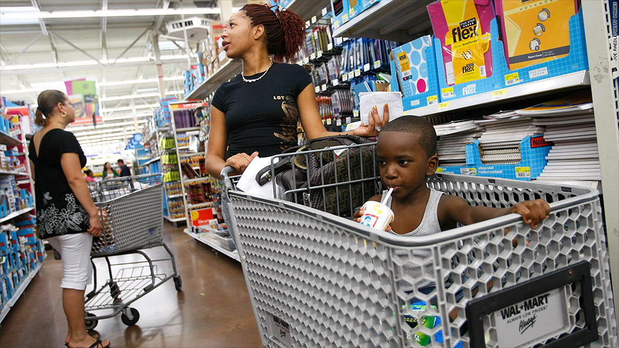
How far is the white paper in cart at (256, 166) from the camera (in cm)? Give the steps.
Edges: (236, 187), (282, 187)
Physical span: about 14.9 cm
Span in the image = 282 - 236 = 46 px
Focal length: about 410 px
Depth = focal length * physical span / span in the image = 410 * 14.9 / 46 = 132.8 cm
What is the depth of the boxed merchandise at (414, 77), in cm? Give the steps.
Edges: (415, 39), (415, 108)
Physical span: about 31.5 cm
Span in the image = 108 - 39 = 69 px
Depth = focal length * physical span / span in the image = 410 * 31.5 / 69 = 187.2 cm
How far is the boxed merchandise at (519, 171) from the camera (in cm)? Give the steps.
Edges: (466, 149), (551, 149)
Physical span: about 30.7 cm
Span in the image = 551 - 466 = 85 px
Depth = focal length * physical span / span in the image = 410 * 30.7 / 85 = 148.1 cm
